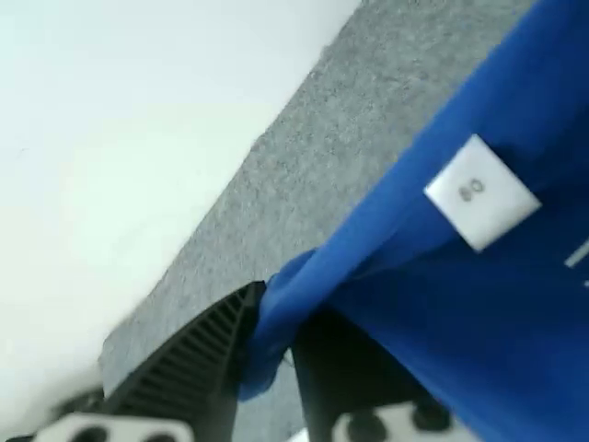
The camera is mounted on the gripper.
Compute the depth of point (17, 367) in camera coordinates. (Unit: cm) Leave out the unit.
=> 47.7
Is it more than 74 centimetres from the camera to point (69, 194)?
=> Nope.
How far does the camera sit from point (229, 109)? (Unit: cm) Leave out the unit.
=> 37.0
how about point (108, 329), is it farther than 70 centimetres from the camera
=> Nope.
Tell me the distance from the camera to point (107, 159). (Unit: cm) Leave out the unit.
=> 33.8
I need to know which of point (241, 307) and point (440, 102) is farther from the camera.
=> point (440, 102)
How far is it from point (440, 102) over to point (108, 329)? (Unit: cm) Leave out the unit.
=> 45.6
